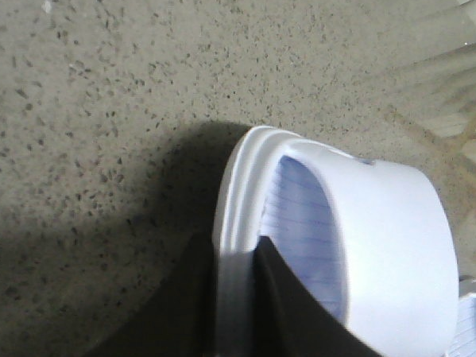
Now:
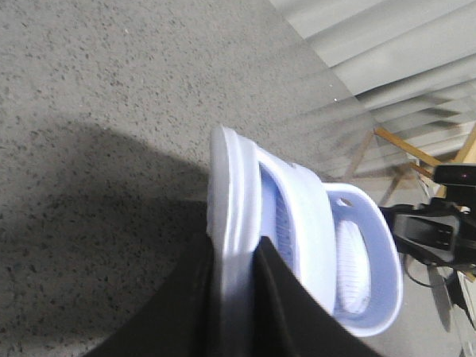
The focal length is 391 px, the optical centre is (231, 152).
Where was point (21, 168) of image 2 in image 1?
[141, 104]
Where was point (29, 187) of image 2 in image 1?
[150, 126]
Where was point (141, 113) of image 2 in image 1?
[263, 47]
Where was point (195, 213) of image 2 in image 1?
hidden
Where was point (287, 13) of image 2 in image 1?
out of view
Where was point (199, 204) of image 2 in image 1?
hidden
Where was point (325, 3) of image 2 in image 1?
out of view
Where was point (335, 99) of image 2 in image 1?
[466, 43]
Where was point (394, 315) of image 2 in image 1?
out of view
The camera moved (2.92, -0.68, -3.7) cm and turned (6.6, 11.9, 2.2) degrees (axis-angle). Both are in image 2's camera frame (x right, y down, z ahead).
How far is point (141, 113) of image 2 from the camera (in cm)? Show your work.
Match in image 1: (263, 47)
Lens distortion: small
Corrected for the turn = (263, 47) rotated by (-6.6, -11.9, -2.2) degrees = (178, 94)
Disparity in x = 178 − 141 = 37 px
Pixels from centre = 178 − 231 = -53 px
Depth = (focal length × move right − pixels from centre × move ahead) / disparity = (391 × 2.92 − (-53) × (-3.7)) / 37 = (1141.72 − 196.1) / 37 = 945.62 / 37 = 25.6 cm
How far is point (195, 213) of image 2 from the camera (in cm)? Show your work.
Match in image 1: hidden, so can't triangulate
Estimated depth ≈ 27.5 cm
